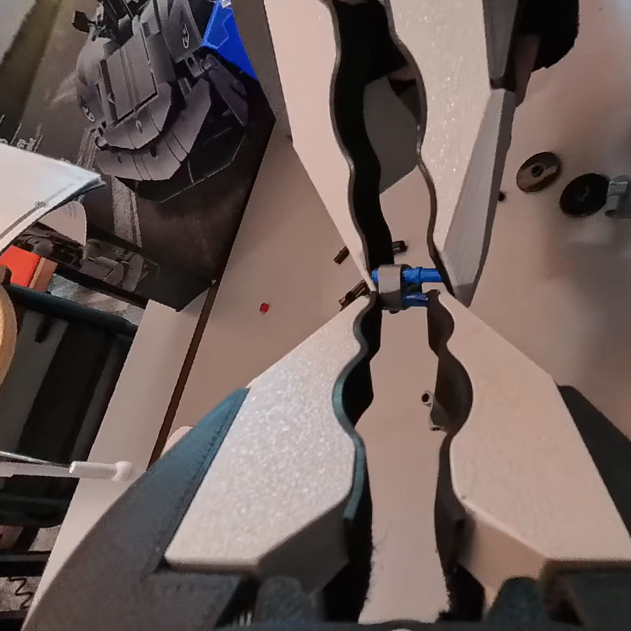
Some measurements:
I'm checking: the surface at column 568, row 307 further than 40 cm from the camera?
[a] Yes
[b] No
Answer: [b] No
Depth estimate for the surface at column 548, row 592, please.
[a] 2.9 cm
[b] 5.4 cm
[c] 1.5 cm
Answer: [b] 5.4 cm
Verify: the surface at column 88, row 96 has smaller depth from the camera than the surface at column 400, row 330.
[a] Yes
[b] No
Answer: [b] No
Along the viewing direction, how far away is the surface at column 445, row 524?
[a] 7.1 cm
[b] 1.9 cm
[c] 13.6 cm
[d] 3.7 cm
Answer: [a] 7.1 cm
Which is at a greater distance from the camera, the surface at column 535, row 18 or the surface at column 617, row 385?
[a] the surface at column 535, row 18
[b] the surface at column 617, row 385
Answer: [b] the surface at column 617, row 385
Find the real distance, not the image one, between the surface at column 88, row 96 and the surface at column 548, row 592.
[a] 48.5 cm
[b] 25.9 cm
Answer: [a] 48.5 cm
what is distance between the surface at column 568, row 307 and the surface at column 400, row 330
[a] 20.2 cm
[b] 2.5 cm
[c] 10.1 cm
[d] 5.1 cm
Answer: [c] 10.1 cm
Next, the distance between the surface at column 445, row 524 and the surface at column 617, row 385.
[a] 30.6 cm
[b] 45.7 cm
[c] 20.4 cm
[d] 13.7 cm
Answer: [d] 13.7 cm
